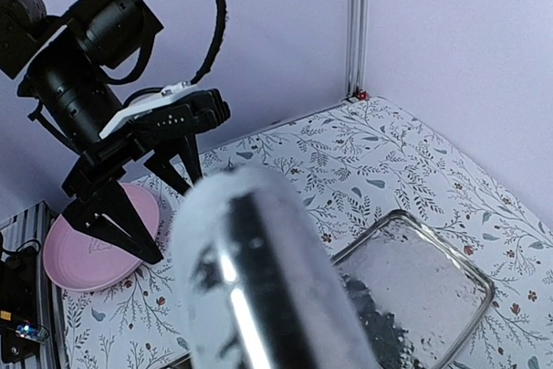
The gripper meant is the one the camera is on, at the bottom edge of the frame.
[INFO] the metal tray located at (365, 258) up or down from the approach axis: down
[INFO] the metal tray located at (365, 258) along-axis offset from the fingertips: 24 centimetres
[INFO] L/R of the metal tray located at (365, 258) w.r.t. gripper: right
